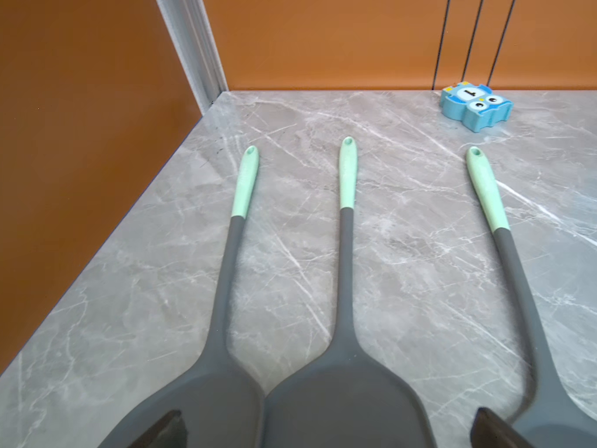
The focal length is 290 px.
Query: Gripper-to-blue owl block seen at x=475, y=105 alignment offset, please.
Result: Right: 16.0 cm, then up: 8.2 cm
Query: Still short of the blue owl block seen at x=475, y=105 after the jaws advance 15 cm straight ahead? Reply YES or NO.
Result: YES
